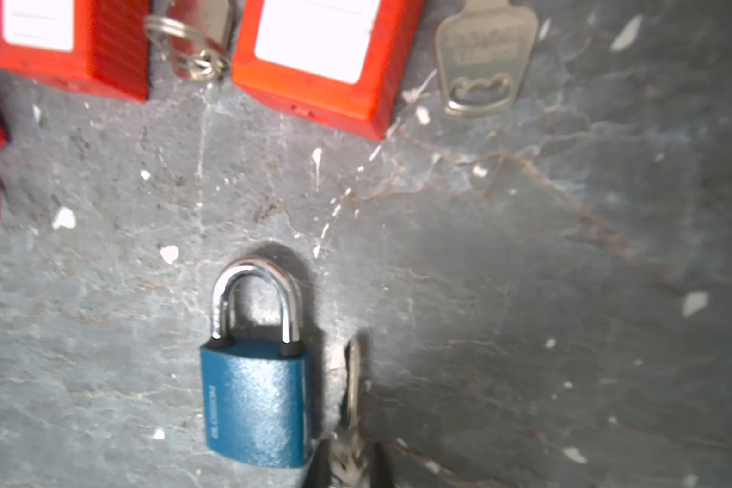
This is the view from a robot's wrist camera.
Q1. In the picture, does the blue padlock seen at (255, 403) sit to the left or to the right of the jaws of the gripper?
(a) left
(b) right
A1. a

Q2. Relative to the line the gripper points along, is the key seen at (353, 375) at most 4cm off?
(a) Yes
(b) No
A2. a

